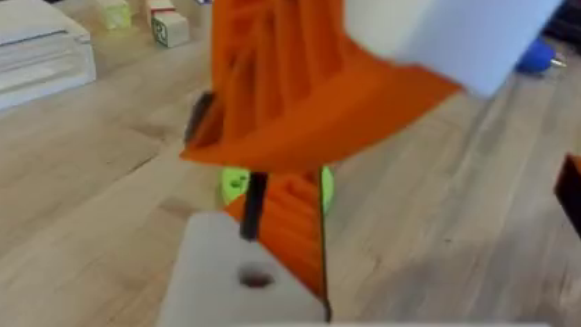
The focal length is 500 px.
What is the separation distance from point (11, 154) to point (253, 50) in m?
0.377

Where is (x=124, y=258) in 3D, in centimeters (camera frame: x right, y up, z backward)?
(-11.3, -6.4, -35.5)

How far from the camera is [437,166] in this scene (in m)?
0.465

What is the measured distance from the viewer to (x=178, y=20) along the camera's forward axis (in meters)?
0.590

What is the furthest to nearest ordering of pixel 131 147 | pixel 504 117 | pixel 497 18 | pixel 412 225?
pixel 504 117
pixel 131 147
pixel 412 225
pixel 497 18

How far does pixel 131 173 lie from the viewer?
422 mm

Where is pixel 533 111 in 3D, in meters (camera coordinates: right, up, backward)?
(0.280, 0.060, -0.563)

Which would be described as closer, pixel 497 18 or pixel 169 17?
pixel 497 18

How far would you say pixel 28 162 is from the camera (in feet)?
1.387

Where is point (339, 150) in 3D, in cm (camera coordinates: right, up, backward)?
(1.1, 0.3, -11.6)

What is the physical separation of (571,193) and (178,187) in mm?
316

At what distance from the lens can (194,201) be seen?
0.404 metres

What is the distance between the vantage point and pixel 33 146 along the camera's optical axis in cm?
43.9

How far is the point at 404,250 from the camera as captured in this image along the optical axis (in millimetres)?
381

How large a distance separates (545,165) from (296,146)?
44.7cm

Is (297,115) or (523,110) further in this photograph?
(523,110)

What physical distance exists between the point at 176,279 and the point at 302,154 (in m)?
0.038

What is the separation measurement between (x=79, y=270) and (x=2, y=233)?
6.8 cm

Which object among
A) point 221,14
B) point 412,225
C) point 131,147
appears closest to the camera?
point 221,14

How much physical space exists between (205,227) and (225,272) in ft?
0.053

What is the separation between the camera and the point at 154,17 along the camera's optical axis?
593 millimetres

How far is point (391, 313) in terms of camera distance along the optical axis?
0.336 meters

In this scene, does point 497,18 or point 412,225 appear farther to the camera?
point 412,225
